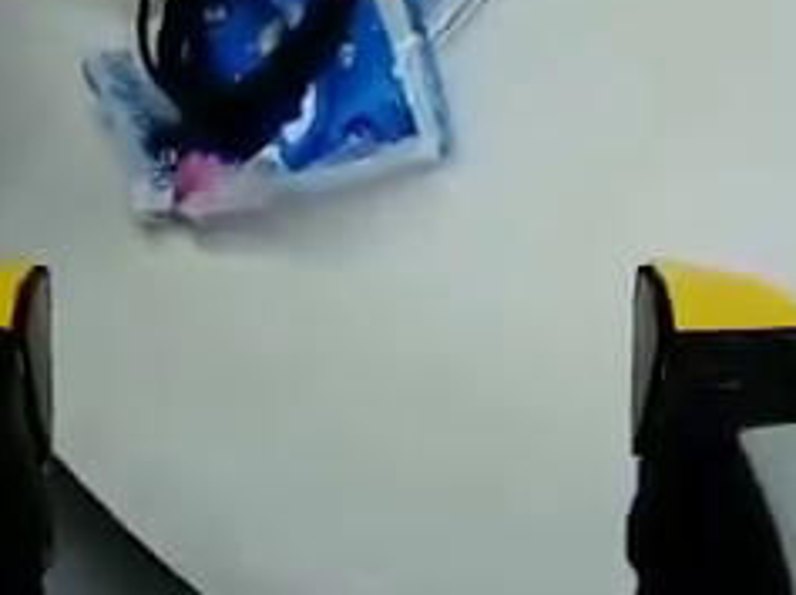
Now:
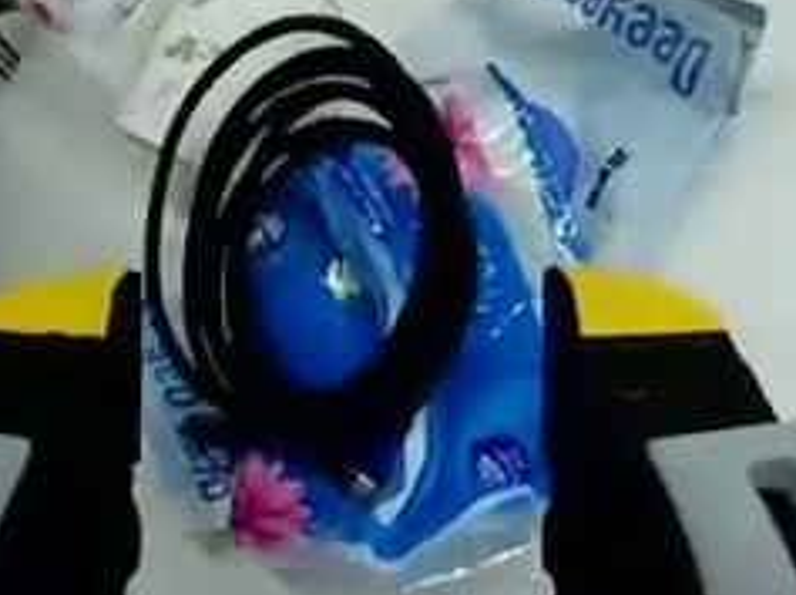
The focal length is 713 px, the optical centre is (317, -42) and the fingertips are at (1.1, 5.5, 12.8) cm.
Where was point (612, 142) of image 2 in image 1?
out of view
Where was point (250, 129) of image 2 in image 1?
out of view
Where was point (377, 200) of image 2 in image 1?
out of view
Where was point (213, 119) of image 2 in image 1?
out of view
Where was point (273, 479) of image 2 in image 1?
[207, 165]
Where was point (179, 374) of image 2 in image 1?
[147, 101]
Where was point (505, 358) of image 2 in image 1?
[367, 67]
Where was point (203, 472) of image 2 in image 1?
[156, 171]
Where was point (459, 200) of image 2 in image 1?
out of view
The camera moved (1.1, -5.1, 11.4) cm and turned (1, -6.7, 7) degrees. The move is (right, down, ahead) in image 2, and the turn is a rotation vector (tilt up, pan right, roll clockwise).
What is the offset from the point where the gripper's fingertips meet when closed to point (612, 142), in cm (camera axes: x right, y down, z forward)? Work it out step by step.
Same point in image 1: out of view, so can't triangulate
Estimated depth ≈ 16.8 cm
Right of the camera ≈ 7.6 cm
Down from the camera ≈ 4.7 cm
Offset = (right, down, depth) - fingertips = (7.6, 4.7, 16.8) - (1.1, 5.5, 12.8) = (6.5, -0.8, 4.0) cm
Between the fingers? no
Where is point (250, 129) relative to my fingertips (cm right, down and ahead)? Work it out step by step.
Same point in image 1: out of view, so can't triangulate
Estimated depth ≈ 19.5 cm
Right of the camera = (x - centre x) × depth / focal length = (250 - 317) × 19.5 / 713 = -1.8 cm
Down from the camera = (y - centre y) × depth / focal length = (129 - (-42)) × 19.5 / 713 = 4.7 cm
Offset = (right, down, depth) - fingertips = (-1.8, 4.7, 19.5) - (1.1, 5.5, 12.8) = (-2.9, -0.8, 6.7) cm
Between the fingers? no
